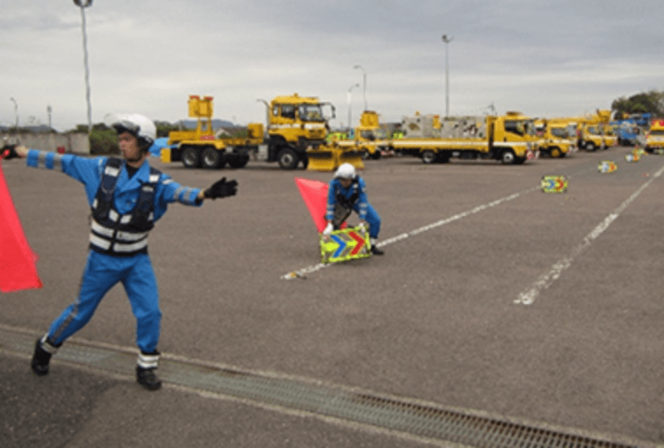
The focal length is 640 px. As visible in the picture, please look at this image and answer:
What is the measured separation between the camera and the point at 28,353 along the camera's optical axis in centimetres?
468

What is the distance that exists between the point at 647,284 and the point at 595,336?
2054 mm

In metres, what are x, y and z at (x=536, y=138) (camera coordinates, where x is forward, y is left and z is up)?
(31.06, -9.95, 4.17)

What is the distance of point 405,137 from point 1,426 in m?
29.4

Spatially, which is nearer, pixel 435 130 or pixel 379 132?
pixel 435 130

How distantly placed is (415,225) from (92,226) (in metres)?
7.48

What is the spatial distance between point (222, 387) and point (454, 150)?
91.6 ft

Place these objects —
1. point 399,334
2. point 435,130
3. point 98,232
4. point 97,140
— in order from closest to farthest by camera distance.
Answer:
point 98,232 < point 399,334 < point 435,130 < point 97,140

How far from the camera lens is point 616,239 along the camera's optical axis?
947 cm

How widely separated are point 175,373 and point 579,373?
2716 mm

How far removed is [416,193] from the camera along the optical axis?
1675 centimetres

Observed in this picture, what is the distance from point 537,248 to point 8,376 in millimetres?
6742

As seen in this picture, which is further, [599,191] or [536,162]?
[536,162]

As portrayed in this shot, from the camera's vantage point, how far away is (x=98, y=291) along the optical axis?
4.12 meters

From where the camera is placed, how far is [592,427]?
350cm

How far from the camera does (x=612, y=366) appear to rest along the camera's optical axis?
14.3ft

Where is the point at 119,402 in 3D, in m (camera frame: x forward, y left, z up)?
(3.85, 1.28, -1.08)

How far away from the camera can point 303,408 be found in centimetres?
374

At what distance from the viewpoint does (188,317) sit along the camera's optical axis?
221 inches

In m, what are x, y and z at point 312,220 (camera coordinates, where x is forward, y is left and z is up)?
(11.66, 0.35, 0.07)

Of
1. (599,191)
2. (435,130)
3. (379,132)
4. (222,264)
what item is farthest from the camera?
(379,132)

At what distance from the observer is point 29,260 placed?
4.42m

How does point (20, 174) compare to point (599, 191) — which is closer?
point (599, 191)
